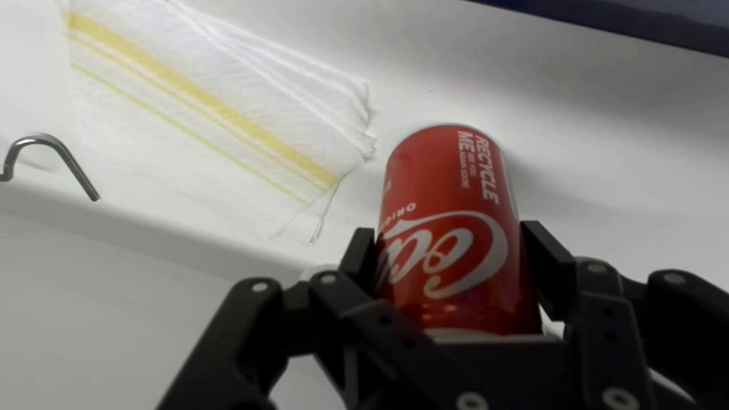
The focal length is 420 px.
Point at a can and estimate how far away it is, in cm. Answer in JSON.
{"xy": [447, 222], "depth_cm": 14.2}
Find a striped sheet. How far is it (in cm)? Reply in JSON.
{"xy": [199, 122], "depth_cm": 22.8}
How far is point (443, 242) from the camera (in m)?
0.14
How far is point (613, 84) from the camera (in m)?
0.15
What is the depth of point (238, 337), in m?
0.10
